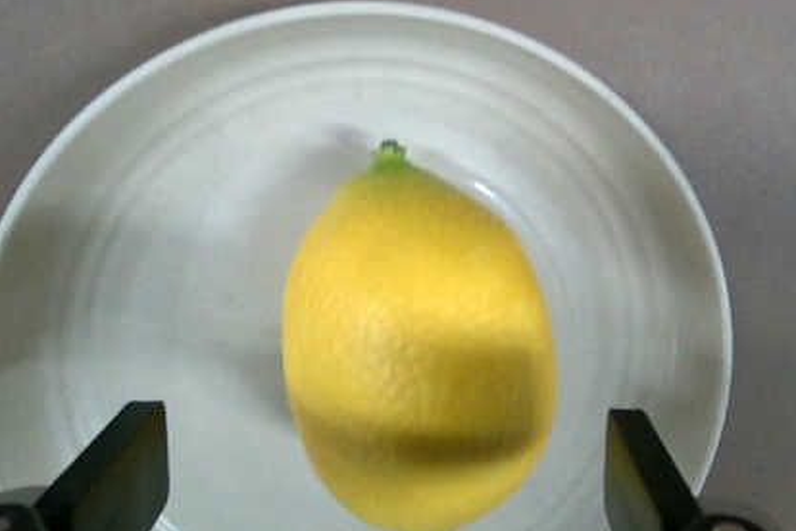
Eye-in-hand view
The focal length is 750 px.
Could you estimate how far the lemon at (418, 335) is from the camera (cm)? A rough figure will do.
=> 16 centimeters
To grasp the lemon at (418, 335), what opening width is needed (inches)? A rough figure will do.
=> 3 inches
